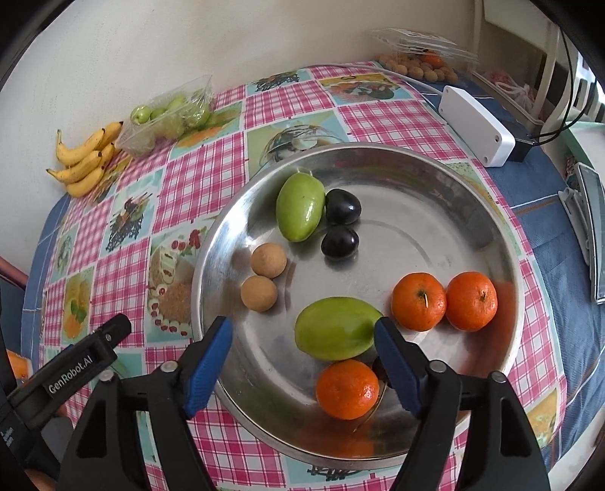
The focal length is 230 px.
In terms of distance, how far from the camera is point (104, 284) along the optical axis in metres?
0.21

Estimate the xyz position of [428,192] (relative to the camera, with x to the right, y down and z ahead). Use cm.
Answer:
(10.5, -5.6, 16.5)

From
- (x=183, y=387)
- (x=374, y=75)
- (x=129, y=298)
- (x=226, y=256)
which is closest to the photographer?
(x=183, y=387)

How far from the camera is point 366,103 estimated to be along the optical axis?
0.24 m

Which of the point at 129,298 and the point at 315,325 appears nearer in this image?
the point at 315,325

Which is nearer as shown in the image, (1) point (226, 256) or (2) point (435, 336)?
(2) point (435, 336)

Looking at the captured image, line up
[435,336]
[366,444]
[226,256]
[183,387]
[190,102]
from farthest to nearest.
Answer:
[190,102]
[226,256]
[435,336]
[366,444]
[183,387]

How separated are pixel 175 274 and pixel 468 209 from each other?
0.26 metres

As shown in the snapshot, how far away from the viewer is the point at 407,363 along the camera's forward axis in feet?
0.24

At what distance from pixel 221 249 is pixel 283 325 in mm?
72

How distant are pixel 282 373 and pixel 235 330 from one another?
0.149 feet

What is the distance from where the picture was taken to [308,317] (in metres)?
0.13

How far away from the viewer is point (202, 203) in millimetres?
223

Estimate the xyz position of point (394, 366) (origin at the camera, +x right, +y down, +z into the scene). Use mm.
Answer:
(37, 43, 81)

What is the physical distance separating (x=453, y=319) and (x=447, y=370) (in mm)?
71

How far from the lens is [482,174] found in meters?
0.18

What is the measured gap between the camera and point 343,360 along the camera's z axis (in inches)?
4.86

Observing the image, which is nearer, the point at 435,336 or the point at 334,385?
the point at 334,385

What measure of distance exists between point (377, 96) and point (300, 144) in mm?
145

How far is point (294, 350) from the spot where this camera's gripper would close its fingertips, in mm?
34

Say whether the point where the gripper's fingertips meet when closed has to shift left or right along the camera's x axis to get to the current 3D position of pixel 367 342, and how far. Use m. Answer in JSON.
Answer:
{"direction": "right", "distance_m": 0.036}

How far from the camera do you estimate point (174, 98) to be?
0.31 meters

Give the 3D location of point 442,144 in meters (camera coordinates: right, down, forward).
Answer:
(0.158, -0.129, 0.200)

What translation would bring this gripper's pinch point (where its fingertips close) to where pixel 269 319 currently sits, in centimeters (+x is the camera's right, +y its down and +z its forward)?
(-2.4, 0.7, 3.3)

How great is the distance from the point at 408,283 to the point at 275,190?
0.404ft

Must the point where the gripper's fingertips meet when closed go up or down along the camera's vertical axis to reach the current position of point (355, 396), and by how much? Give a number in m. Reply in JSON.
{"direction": "down", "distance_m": 0.036}

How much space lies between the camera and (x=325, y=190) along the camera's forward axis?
0.19 metres
